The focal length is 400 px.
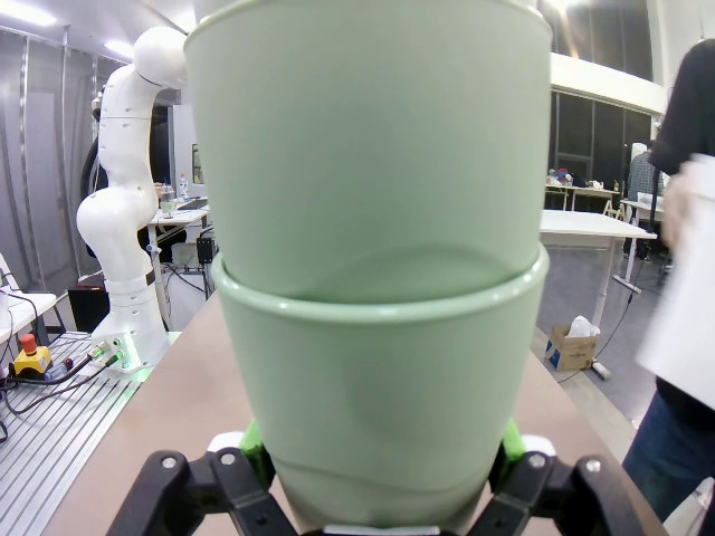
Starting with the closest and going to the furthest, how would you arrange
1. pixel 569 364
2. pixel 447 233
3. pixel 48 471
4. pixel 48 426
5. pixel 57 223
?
pixel 447 233 < pixel 48 471 < pixel 48 426 < pixel 569 364 < pixel 57 223

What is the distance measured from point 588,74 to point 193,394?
264.62 inches

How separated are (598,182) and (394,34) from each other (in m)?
6.913

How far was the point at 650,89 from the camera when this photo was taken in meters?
4.683

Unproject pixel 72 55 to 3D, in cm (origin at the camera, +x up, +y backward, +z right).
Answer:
(251.1, -310.3, -314.3)

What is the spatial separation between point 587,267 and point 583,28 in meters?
3.648

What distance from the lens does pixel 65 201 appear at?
3498 millimetres

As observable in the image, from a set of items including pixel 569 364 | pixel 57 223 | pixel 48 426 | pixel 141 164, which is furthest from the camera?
pixel 57 223

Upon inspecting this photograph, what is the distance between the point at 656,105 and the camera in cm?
474.8

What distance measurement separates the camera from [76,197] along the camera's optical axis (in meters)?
3.696

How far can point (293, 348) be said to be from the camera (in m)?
0.070

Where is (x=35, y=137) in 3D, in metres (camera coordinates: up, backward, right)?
(1.421, -2.836, -3.150)

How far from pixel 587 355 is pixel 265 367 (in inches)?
100.62

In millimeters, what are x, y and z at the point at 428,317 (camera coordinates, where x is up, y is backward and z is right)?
(-6, -64, 11)

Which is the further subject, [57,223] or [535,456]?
[57,223]

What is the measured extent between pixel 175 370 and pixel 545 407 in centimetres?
53.9

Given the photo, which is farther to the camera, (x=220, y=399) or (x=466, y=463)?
(x=220, y=399)

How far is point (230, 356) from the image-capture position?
0.611m

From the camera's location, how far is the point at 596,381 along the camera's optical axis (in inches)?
82.54

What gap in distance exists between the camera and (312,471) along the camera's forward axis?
86mm

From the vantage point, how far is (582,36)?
4.477 m

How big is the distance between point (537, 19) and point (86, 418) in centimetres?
84.8

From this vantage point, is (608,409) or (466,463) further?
(608,409)
